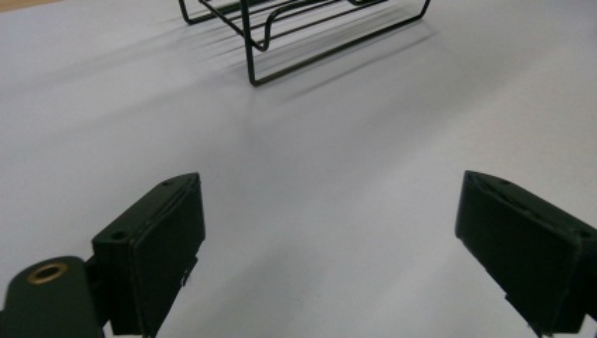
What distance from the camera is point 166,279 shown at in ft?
0.234

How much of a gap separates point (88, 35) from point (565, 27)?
17.49 inches

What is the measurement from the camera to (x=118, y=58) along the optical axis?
23.4 cm

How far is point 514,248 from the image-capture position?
7.2 cm

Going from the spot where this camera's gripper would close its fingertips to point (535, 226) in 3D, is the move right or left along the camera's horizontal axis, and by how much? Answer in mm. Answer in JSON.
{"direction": "right", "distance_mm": 43}

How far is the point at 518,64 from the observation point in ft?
0.849

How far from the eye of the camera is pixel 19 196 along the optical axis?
0.158m

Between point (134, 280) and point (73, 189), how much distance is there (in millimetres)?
133

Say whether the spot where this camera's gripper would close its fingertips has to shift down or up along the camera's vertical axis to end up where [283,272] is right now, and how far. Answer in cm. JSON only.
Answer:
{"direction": "down", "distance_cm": 4.0}

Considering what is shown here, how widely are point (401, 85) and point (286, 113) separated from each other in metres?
0.094

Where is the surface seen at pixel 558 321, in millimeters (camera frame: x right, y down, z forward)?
(55, 32, 64)

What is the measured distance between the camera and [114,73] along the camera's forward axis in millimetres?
222

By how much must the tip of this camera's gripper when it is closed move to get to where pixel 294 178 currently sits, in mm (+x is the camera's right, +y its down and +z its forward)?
(-12, -2, 60)

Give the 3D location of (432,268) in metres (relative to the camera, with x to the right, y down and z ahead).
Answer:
(0.064, 0.047, 0.145)

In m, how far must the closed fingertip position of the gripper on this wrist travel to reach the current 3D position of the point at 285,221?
0.050

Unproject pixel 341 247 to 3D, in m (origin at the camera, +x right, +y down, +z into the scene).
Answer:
(0.021, 0.038, 0.150)

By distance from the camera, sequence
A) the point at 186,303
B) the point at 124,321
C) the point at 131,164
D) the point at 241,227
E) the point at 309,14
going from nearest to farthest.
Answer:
the point at 124,321
the point at 186,303
the point at 241,227
the point at 131,164
the point at 309,14

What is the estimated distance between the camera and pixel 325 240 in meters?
0.152

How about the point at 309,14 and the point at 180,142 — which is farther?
the point at 309,14

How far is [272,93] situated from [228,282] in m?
0.133

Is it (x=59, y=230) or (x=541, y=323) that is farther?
(x=59, y=230)

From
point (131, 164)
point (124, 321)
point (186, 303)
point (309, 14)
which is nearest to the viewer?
point (124, 321)

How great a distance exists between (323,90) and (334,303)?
0.146 m

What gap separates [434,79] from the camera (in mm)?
238

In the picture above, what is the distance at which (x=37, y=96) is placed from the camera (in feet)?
0.669

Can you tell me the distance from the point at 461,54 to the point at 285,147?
18.8cm

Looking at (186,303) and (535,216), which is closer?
(535,216)
